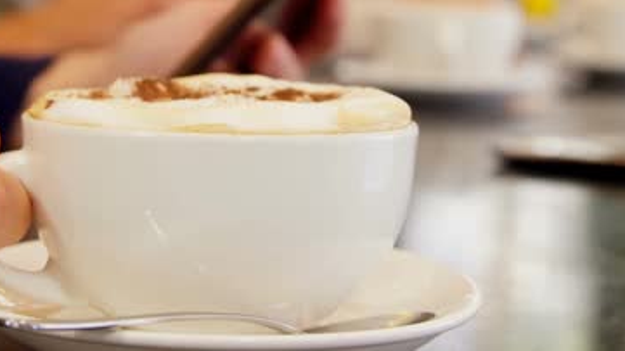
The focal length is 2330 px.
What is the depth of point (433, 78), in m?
1.563
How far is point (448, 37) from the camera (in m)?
1.654
